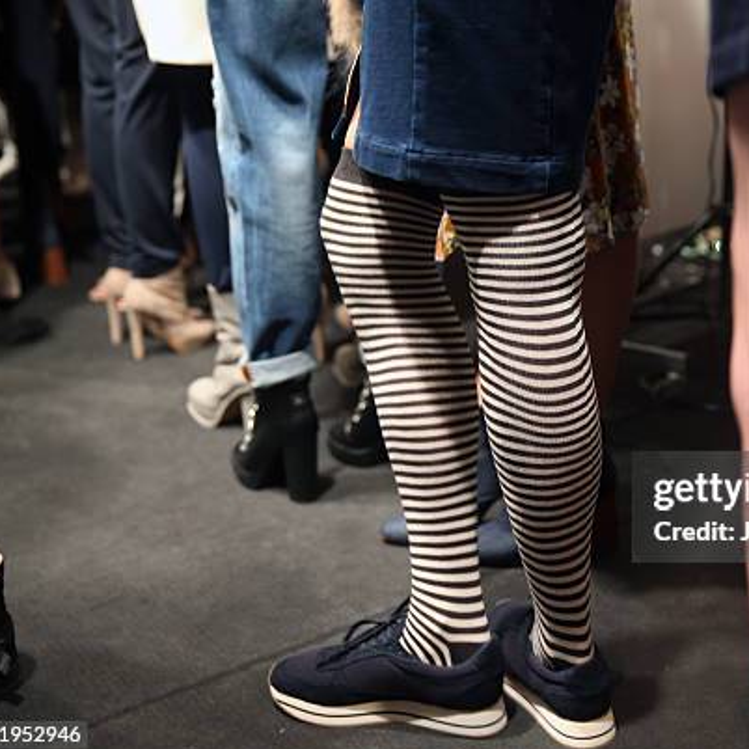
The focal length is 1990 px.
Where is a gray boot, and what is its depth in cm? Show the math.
Location: (226, 369)
Opposite edges: (213, 427), (230, 293)
Apparent size = sqrt((230 - 213)**2 + (427 - 293)**2) = 135 px
Real size ~ 20.7 cm
Depth = focal length * real size / apparent size = 1990 * 20.7 / 135 = 305.1 cm
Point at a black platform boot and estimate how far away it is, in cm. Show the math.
Location: (280, 440)
Opposite edges: (278, 485), (282, 382)
Apparent size = sqrt((282 - 278)**2 + (485 - 382)**2) = 103 px
Real size ~ 14.1 cm
Depth = focal length * real size / apparent size = 1990 * 14.1 / 103 = 272.4 cm
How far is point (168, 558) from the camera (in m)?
2.603
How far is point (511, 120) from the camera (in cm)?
196.5
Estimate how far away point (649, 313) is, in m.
3.483
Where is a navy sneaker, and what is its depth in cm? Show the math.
Location: (390, 684)
Opposite edges: (269, 675), (500, 694)
Apparent size = sqrt((500 - 269)**2 + (694 - 675)**2) = 232 px
Real size ~ 25.8 cm
Depth = focal length * real size / apparent size = 1990 * 25.8 / 232 = 221.3 cm
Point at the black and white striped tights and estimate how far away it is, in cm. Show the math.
Location: (448, 395)
Opposite edges: (436, 194), (537, 653)
Apparent size = sqrt((537 - 436)**2 + (653 - 194)**2) = 470 px
Real size ~ 49.9 cm
Depth = focal length * real size / apparent size = 1990 * 49.9 / 470 = 211.3 cm
